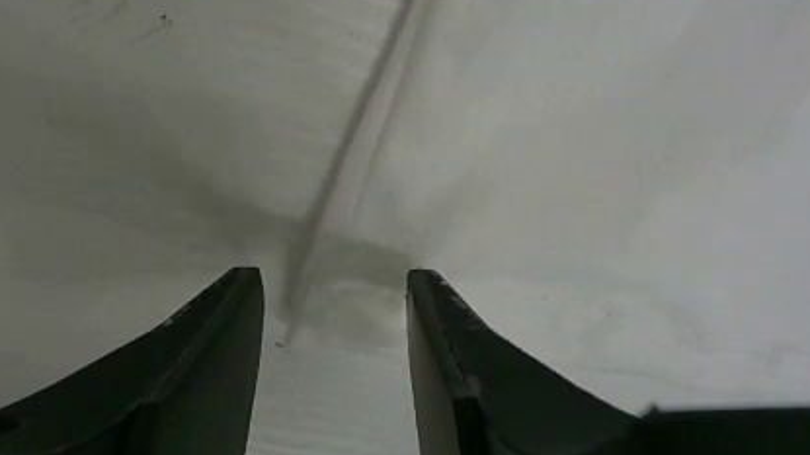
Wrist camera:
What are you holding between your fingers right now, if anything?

Nothing that can be seen

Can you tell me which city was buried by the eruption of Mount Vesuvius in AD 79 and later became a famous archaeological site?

Pompeii was buried by the eruption of Mount Vesuvius in AD 79.

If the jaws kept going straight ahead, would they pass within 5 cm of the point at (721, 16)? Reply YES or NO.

NO

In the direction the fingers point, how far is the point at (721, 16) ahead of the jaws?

Approximately 4.5 cm

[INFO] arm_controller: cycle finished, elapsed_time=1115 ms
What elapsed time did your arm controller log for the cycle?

1115 ms

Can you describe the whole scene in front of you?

Two dark gripper fingers reach in from the bottom of the view, with a gap between them. Behind them is a pale, greyish-white surface with a long crease or fold, soft shadows and a few small dark marks.

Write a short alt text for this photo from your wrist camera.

Dark gripper fingers over a pale, creased surface

